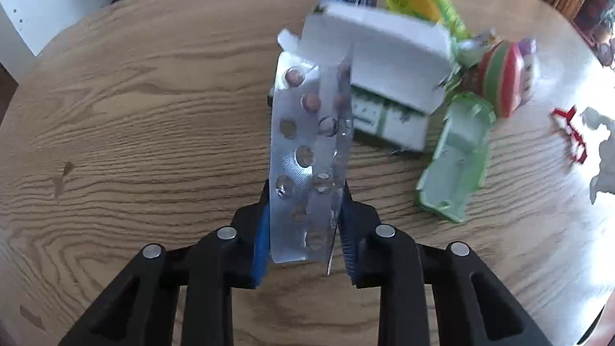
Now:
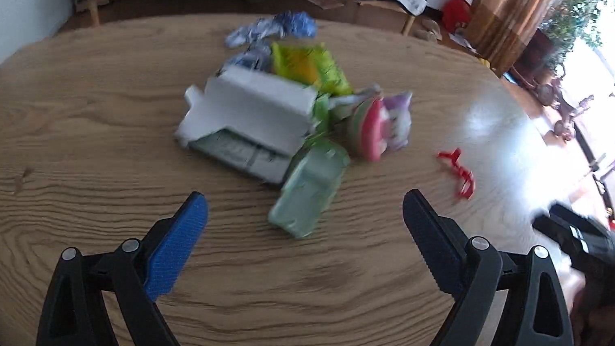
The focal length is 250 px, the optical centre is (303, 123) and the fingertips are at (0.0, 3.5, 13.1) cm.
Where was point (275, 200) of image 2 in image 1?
[418, 174]
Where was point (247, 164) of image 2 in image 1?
[377, 127]
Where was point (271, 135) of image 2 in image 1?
[403, 87]
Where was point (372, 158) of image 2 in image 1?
[509, 114]
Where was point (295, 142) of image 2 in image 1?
[431, 95]
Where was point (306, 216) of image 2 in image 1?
[452, 191]
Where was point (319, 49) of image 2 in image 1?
out of view
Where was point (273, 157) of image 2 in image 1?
[407, 117]
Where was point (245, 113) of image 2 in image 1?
[364, 59]
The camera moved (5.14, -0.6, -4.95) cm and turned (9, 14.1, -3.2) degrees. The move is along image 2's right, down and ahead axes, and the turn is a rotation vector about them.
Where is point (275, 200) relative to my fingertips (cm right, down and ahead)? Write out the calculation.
In image 1: (418, 174)
Lens distortion: too large to triangulate
Depth ~ 19.5 cm
Right of the camera ~ -2.2 cm
Down from the camera ~ 6.3 cm
From the fingertips = (right, down, depth) - fingertips = (-2.2, 6.3, 19.5) - (0.0, 3.5, 13.1) = (-2.2, 2.8, 6.4) cm
Is that point where the fingertips would close? no
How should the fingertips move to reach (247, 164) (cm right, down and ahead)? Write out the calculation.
In image 1: (377, 127)
Lens distortion: small
Corrected for the turn = (377, 127) rotated by (-9, -14.1, 3.2) degrees = (313, 168)
Shift in x = 313 - 247 = 66 px
Pixels from centre = 313 - 303 = 10 px
Depth = (focal length * move right - pixels from centre * move ahead) / shift = (250 * 5.14 - 10 * (-4.95)) / 66 = (1285 - (-49.5)) / 66 = 1334.5 / 66 = 20.2 cm
Right of the camera = (x - centre x) * depth / focal length = (247 - 303) * 20.2 / 250 = -4.5 cm
Down from the camera = (y - centre y) * depth / focal length = (164 - 123) * 20.2 / 250 = 3.3 cm
From the fingertips = (right, down, depth) - fingertips = (-4.5, 3.3, 20.2) - (0.0, 3.5, 13.1) = (-4.5, -0.2, 7.1) cm
Is that point where the fingertips would close? no
